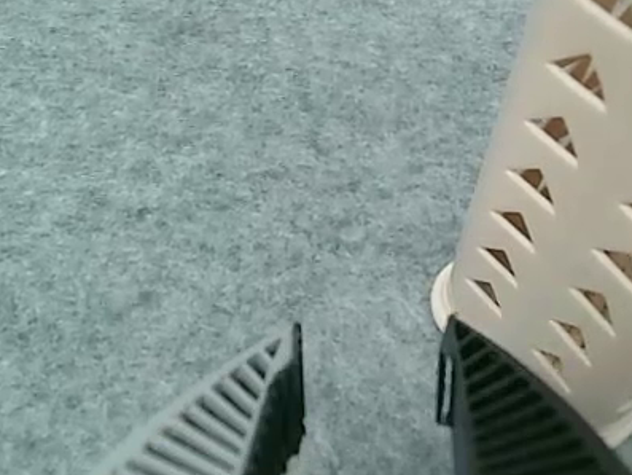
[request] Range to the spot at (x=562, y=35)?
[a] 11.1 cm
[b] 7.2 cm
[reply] [a]
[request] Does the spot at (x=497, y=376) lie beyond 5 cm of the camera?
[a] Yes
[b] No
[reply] [a]
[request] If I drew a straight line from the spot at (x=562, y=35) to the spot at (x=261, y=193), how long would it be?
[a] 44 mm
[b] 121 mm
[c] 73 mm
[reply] [b]
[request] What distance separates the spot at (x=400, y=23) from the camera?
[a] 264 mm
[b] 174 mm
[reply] [a]
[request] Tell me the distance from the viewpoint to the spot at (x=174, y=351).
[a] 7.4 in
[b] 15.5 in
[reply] [a]
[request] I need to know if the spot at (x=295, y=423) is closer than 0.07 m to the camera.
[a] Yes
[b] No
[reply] [b]
